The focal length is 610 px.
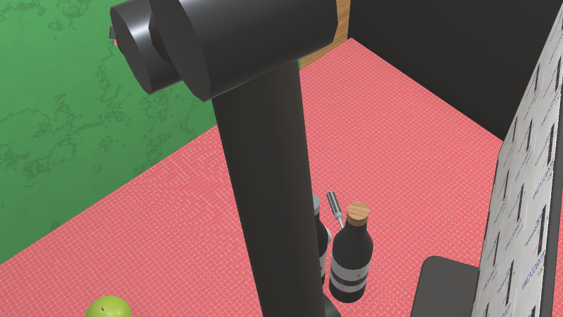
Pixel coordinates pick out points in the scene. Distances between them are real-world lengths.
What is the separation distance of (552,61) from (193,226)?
64.3 cm

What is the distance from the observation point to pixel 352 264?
2.951 ft

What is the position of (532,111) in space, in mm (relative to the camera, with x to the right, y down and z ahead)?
(341, -64, 833)

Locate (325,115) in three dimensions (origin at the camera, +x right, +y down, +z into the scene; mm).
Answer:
(89, -88, 1257)

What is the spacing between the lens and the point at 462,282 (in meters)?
1.011

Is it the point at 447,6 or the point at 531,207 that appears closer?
the point at 531,207

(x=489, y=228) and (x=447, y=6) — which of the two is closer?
(x=489, y=228)

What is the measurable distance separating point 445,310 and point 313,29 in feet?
2.198

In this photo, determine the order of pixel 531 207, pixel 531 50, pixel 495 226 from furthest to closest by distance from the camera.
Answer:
pixel 531 50
pixel 495 226
pixel 531 207

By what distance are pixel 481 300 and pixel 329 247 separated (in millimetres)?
296

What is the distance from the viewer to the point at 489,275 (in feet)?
2.712

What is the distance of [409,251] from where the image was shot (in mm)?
1060

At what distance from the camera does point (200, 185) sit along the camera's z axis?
1.153 meters

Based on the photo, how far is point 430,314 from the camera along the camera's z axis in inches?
38.54

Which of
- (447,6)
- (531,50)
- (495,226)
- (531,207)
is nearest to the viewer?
(531,207)

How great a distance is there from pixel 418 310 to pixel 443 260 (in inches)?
4.14

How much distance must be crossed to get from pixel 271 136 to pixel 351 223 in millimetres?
363

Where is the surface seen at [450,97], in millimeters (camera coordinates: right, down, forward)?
(345, -124, 1256)

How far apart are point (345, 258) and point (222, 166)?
0.376 m

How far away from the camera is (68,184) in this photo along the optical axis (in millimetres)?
1336

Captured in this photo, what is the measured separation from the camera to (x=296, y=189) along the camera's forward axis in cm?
57.0

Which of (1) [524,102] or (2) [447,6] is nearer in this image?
(1) [524,102]

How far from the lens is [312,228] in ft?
2.072
